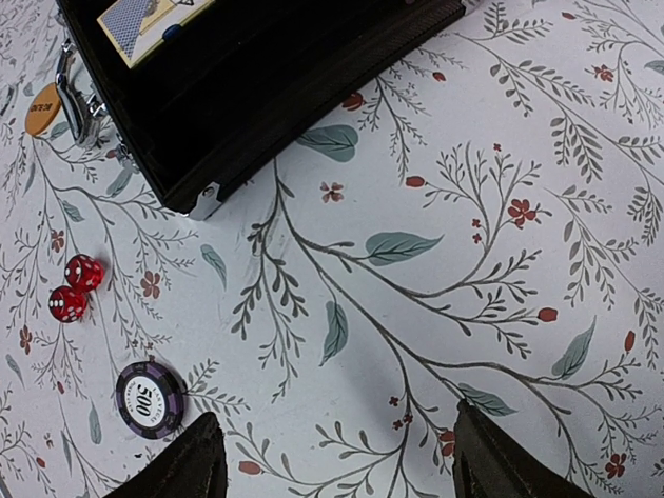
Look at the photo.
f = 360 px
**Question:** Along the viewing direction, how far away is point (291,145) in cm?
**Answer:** 16.9

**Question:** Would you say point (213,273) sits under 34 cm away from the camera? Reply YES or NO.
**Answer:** YES

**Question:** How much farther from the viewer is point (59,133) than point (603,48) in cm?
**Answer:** 5.0

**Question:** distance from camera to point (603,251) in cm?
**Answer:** 13.6

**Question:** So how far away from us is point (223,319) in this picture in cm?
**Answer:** 15.8

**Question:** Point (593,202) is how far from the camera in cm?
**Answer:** 14.1

